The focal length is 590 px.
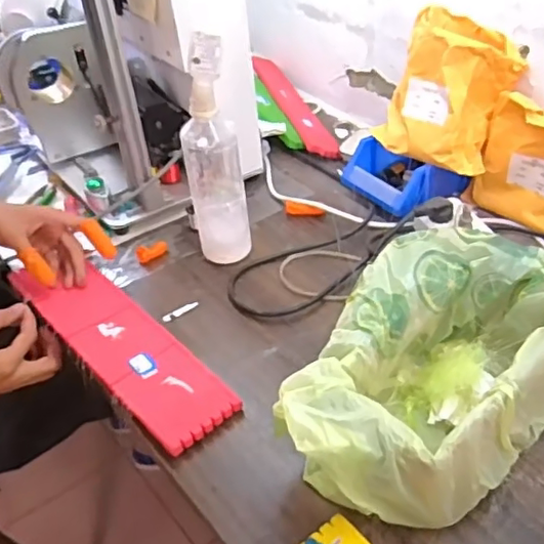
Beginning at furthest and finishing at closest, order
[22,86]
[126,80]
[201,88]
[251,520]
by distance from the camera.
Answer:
1. [22,86]
2. [126,80]
3. [201,88]
4. [251,520]

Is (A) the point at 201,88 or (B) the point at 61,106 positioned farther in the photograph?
(B) the point at 61,106

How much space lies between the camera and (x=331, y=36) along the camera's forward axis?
3.305ft

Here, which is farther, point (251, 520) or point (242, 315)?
point (242, 315)

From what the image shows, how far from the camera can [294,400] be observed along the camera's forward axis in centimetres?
46.6

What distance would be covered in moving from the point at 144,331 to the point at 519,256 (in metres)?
0.401

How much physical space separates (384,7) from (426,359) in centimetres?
61.0

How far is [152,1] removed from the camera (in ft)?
2.449

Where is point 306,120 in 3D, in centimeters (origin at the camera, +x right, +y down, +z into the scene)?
(6.4, -25.3, 99.8)

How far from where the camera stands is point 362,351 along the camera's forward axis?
50.5 centimetres

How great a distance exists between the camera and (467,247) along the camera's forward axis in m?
0.563

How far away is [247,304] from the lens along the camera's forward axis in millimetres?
701

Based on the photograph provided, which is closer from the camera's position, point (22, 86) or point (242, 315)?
point (242, 315)

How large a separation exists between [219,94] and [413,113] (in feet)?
0.846

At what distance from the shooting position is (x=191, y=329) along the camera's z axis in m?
0.686

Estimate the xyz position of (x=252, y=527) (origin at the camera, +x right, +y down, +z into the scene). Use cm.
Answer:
(-1.3, 21.1, 49.9)

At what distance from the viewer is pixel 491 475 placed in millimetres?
473

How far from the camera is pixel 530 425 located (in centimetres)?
51.5

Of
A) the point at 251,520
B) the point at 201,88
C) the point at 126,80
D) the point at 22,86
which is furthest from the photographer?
the point at 22,86

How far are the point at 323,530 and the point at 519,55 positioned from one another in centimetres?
60.3

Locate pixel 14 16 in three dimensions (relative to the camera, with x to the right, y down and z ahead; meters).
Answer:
(-0.426, -0.436, 1.112)

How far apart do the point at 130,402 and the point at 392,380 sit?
0.254 meters

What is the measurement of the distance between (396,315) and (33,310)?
424mm
